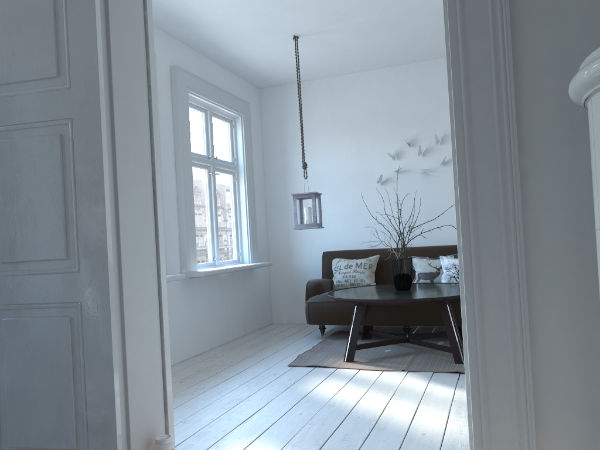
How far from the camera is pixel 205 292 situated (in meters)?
4.83

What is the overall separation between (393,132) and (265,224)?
1815mm

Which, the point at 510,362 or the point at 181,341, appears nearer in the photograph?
the point at 510,362

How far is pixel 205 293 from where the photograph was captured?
482 cm

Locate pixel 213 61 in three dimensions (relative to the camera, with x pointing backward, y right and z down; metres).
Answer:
(-5.21, -0.87, -1.74)

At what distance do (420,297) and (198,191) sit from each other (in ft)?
7.70

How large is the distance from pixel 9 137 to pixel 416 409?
2391 millimetres

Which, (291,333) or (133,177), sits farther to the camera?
(291,333)

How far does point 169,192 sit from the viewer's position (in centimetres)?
437

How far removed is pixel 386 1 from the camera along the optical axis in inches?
161

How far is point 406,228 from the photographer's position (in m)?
5.63

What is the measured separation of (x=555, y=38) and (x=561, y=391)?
3.40 ft

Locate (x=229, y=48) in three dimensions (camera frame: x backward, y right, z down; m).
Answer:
(-4.90, -0.66, -1.75)

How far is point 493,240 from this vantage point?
1541 millimetres

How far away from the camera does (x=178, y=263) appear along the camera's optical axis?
14.6 ft

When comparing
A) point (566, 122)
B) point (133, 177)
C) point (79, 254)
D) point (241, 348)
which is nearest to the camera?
point (566, 122)

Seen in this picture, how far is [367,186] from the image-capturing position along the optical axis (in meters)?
5.78

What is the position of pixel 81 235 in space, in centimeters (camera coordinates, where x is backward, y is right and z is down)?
(-202, -85, 0)

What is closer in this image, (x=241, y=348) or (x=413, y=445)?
(x=413, y=445)

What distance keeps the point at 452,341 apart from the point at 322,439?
1684 millimetres

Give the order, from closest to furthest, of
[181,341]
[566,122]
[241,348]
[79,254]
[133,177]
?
[566,122] < [79,254] < [133,177] < [181,341] < [241,348]

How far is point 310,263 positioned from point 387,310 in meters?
1.51

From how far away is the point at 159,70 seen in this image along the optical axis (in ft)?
14.2
